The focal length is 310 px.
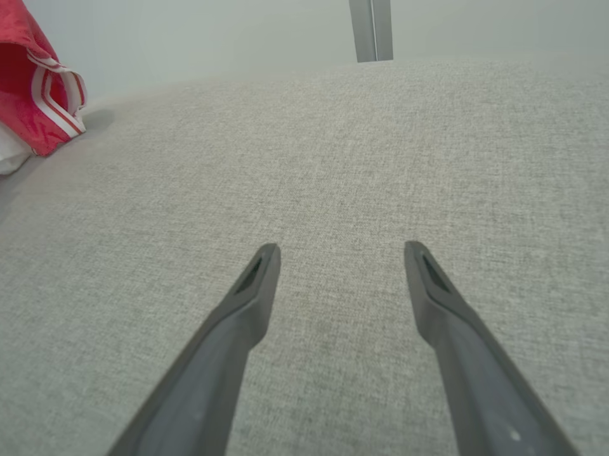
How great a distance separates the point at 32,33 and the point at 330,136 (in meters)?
0.296

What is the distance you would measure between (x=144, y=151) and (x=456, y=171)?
24.4 centimetres

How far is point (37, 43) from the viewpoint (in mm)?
292

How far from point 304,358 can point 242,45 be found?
749 millimetres

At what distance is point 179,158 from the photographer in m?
0.246

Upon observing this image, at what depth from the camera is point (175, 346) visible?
0.137 m

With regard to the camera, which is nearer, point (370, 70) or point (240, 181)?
point (240, 181)

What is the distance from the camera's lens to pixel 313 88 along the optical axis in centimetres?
28.4

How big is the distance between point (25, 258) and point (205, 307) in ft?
0.510

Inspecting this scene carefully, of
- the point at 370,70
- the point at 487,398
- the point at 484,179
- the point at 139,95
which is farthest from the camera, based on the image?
the point at 139,95

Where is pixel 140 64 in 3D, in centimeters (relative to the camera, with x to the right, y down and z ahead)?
(-42.8, -42.9, 83.8)

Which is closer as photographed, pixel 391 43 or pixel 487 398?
pixel 487 398

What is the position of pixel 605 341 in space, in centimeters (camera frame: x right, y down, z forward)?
(9.8, 3.7, 9.2)

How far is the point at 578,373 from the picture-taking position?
8.9 cm

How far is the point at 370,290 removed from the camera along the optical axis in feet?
0.417

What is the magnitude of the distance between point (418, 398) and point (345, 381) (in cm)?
2.5

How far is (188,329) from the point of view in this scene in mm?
141

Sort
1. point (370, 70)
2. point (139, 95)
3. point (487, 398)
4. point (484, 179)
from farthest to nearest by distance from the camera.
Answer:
point (139, 95) > point (370, 70) > point (484, 179) > point (487, 398)

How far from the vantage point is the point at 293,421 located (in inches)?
4.15

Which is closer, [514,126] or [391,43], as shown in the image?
[514,126]

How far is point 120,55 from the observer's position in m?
0.837

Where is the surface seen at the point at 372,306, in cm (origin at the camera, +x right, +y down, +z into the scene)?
(2.7, 3.1, 12.2)

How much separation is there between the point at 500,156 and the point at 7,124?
426 mm
